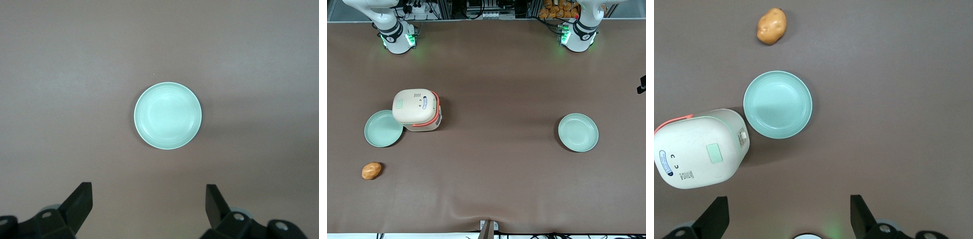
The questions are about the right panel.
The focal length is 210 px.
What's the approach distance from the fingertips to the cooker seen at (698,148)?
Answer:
29.8 centimeters ahead.
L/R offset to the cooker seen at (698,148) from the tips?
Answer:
Looks like 22.9 centimeters left.
